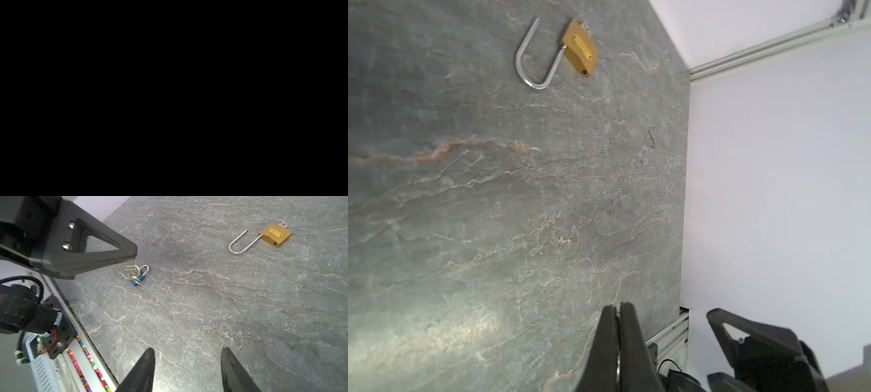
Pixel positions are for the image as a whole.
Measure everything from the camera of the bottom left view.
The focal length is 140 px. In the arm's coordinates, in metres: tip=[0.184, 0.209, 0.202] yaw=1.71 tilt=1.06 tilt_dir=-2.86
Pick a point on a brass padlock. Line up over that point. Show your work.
Brass padlock: at (275, 233)
Going straight down, the gripper lands at: (212, 366)
Error right in the image ≈ 0.179 m
Error up in the image ≈ 0.252 m
Image right, in the arm's axes = (cos(yaw), sin(yaw)) = (cos(1.71), sin(1.71)) = (-0.139, 0.990)
Image up, in the arm's axes = (-sin(yaw), cos(yaw)) = (-0.990, -0.139)
Move = error right × image right + error up × image up = 0.179 × (-0.139, 0.990) + 0.252 × (-0.990, -0.139) = (-0.274, 0.142) m
Goal = tip + move = (0.184, 0.209) + (-0.274, 0.142) = (-0.090, 0.351) m
Distance to move = √((-0.274)² + 0.142²) = 0.309 m
Lined up to begin with (within 0.02 m)? 0.309 ≥ 0.02, so no
